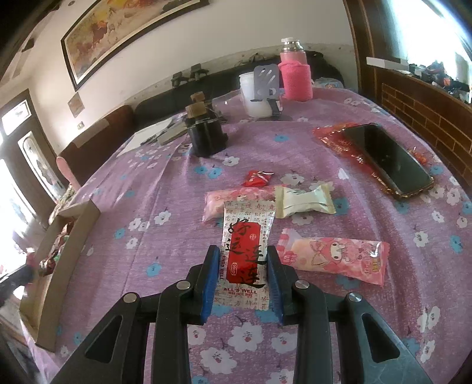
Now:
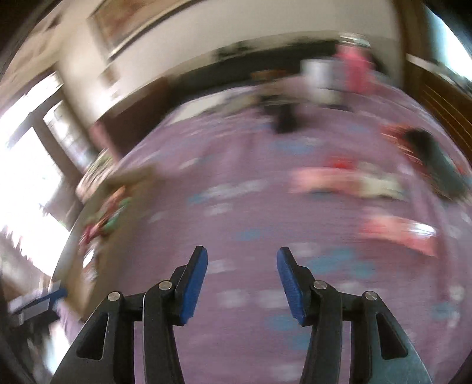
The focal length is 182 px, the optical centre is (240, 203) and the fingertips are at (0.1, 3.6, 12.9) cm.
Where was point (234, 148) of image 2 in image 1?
[158, 178]
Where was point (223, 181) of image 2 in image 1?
[143, 214]
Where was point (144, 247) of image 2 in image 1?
[78, 280]
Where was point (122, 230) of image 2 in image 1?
[62, 264]
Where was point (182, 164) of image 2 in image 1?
[116, 198]
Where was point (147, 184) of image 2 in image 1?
[86, 218]
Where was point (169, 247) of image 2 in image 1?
[96, 280]
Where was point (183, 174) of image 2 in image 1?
[115, 208]
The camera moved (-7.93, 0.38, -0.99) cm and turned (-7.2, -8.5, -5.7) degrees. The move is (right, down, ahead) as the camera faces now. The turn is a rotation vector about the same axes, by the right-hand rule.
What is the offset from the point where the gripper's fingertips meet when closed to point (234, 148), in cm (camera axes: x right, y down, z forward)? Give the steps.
Same point in image 1: (158, 178)
Lens distortion: too large to triangulate
Depth by eye ≈ 31.1 cm
Right of the camera ≈ -1.1 cm
Down from the camera ≈ -9.7 cm
From the fingertips = (right, down, depth) − fingertips = (-1.1, -9.7, 31.1) − (0.1, 3.6, 12.9) = (-1.2, -13.3, 18.2) cm
Would closing now pinch that exact spot? no
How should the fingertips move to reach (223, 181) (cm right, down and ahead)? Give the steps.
Same point in image 1: (143, 214)
Lens distortion: too large to triangulate
Depth by eye ≈ 26.4 cm
Right of the camera = (x − centre x) × depth / focal length = (223 − 240) × 26.4 / 182 = -2.5 cm
Down from the camera = (y − centre y) × depth / focal length = (181 − 203) × 26.4 / 182 = -3.2 cm
From the fingertips = (right, down, depth) − fingertips = (-2.5, -3.2, 26.4) − (0.1, 3.6, 12.9) = (-2.6, -6.8, 13.5) cm
Would closing now pinch that exact spot? no
